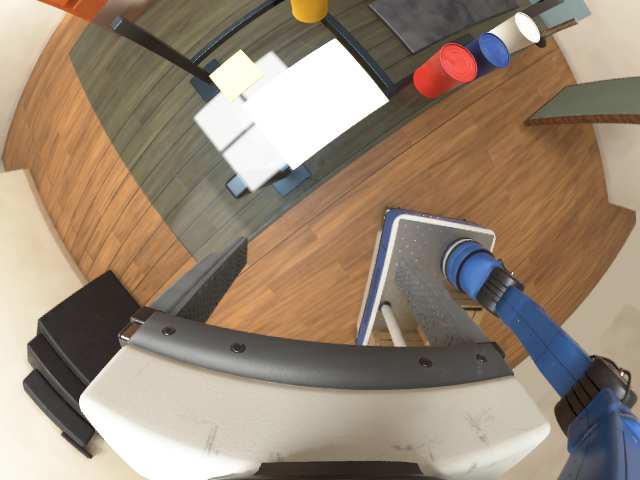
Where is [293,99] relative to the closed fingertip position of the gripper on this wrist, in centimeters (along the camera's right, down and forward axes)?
(-5.0, -26.8, 18.8)

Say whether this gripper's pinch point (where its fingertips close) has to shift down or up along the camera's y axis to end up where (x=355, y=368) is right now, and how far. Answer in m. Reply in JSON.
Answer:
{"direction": "down", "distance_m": 0.020}

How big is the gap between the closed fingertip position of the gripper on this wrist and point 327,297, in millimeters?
1186

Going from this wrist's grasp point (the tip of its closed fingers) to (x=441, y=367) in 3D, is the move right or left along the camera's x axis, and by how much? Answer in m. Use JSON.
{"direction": "right", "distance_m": 0.036}

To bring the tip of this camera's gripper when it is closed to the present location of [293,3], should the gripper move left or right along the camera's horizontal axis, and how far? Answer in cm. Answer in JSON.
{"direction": "left", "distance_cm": 4.8}

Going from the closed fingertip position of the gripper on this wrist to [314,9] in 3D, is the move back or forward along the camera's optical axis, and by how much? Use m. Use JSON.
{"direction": "forward", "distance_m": 0.094}

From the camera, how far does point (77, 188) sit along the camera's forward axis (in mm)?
1148

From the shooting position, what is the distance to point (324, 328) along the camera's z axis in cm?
142.0

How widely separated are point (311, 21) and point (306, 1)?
72 mm

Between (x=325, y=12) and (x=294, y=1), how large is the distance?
0.07 meters

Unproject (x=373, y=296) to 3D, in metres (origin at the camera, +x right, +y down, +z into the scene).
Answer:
(0.244, 0.258, 1.101)

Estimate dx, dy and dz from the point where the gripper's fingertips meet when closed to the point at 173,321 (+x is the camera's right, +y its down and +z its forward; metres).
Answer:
(-0.052, 0.010, -0.137)

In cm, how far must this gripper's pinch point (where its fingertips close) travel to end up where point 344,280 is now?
113.9

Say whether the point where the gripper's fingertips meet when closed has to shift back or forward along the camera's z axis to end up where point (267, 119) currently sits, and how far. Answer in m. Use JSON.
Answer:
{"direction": "forward", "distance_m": 0.199}

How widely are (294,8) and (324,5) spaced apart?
0.05 metres

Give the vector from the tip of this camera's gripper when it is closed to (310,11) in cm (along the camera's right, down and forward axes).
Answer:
(-1.9, -41.7, 9.9)

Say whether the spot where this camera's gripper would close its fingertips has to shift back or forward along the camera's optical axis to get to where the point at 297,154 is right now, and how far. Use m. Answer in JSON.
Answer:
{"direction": "forward", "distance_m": 0.219}

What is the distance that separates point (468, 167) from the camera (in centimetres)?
112.7

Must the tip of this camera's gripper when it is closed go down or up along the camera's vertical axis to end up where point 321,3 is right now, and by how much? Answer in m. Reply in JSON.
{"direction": "up", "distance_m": 0.420}

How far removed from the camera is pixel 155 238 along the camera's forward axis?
1257 millimetres
